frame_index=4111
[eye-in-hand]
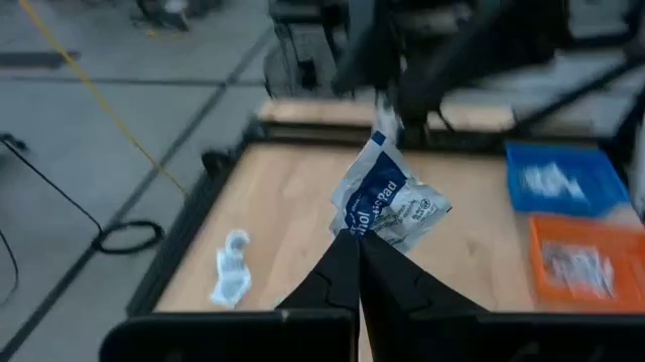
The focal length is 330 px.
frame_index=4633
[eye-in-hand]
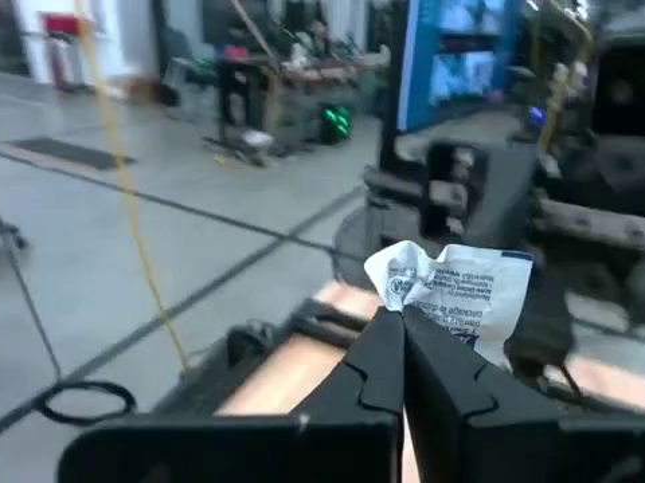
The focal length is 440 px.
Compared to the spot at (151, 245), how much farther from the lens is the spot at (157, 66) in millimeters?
3009 millimeters.
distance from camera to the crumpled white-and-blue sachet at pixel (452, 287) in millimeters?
115 millimeters.
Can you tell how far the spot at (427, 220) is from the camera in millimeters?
239 millimeters.
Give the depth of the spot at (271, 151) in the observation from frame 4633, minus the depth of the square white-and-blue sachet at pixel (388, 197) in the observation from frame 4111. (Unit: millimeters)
4665 millimeters.
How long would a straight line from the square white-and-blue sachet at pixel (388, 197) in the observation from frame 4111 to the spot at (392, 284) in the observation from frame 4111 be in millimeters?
40 millimeters.
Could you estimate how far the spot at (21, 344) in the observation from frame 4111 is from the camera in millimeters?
1325 millimeters.
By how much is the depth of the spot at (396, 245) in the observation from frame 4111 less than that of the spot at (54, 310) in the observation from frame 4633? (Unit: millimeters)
2053 millimeters.
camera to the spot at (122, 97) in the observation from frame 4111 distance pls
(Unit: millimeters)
2820 millimeters.
